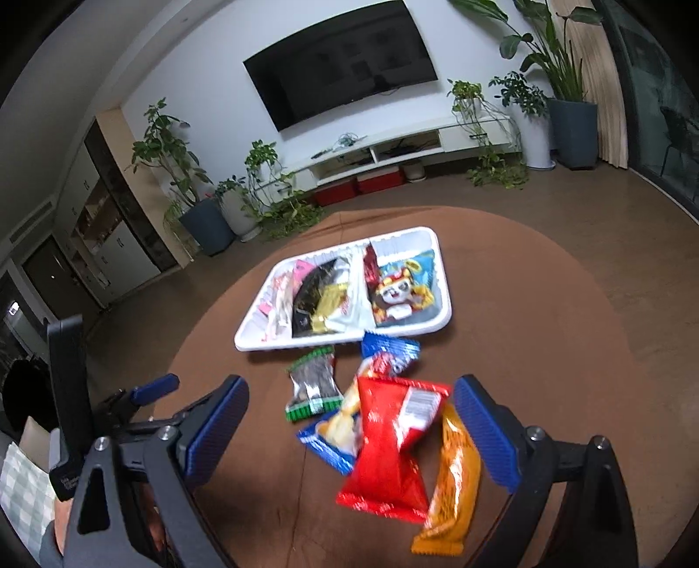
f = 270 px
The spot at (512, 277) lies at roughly 27.5 cm from the camera.
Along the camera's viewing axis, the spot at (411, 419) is 16.6 cm out.
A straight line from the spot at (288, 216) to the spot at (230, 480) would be 206.2 cm long.
